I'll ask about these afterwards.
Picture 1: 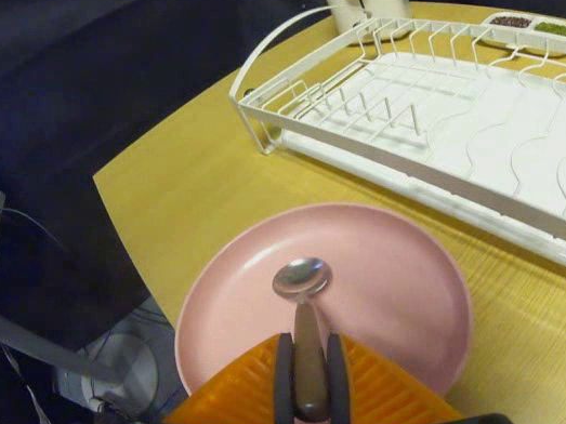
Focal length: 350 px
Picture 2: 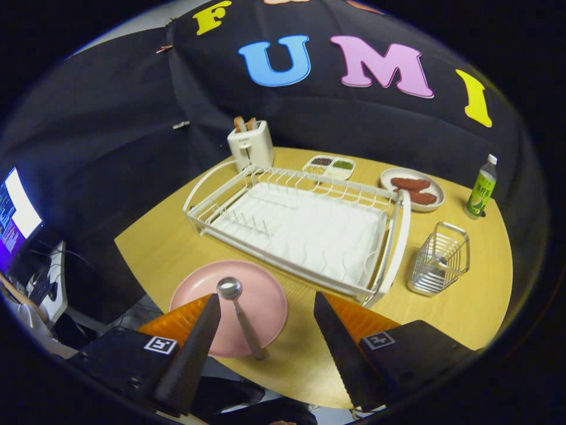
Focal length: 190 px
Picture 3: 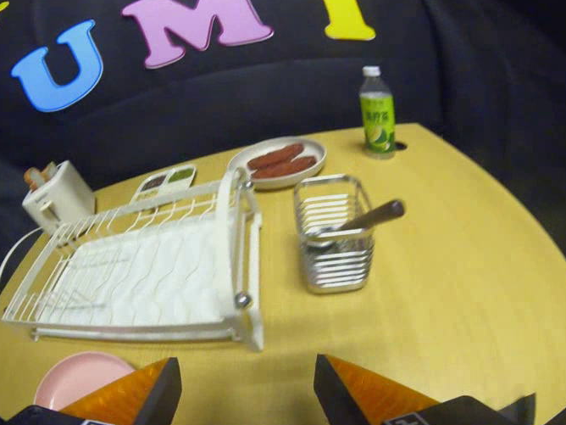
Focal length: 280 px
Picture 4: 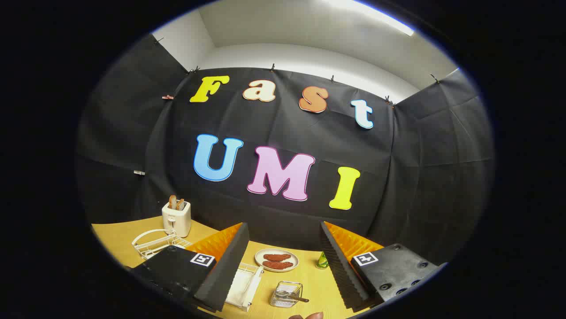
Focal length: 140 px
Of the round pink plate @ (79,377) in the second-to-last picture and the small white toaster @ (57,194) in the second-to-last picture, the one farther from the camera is the small white toaster.
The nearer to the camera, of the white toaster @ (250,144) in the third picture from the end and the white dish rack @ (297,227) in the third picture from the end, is the white dish rack.
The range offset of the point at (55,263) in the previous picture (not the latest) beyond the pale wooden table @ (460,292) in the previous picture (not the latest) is 17 cm.
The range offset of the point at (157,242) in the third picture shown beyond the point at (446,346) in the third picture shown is 20 cm.
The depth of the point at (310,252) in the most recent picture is 65 cm.
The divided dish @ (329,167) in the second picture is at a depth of 60 cm.
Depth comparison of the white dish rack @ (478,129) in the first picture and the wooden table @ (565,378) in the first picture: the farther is the white dish rack.
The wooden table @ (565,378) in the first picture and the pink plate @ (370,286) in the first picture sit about 15 cm from each other.
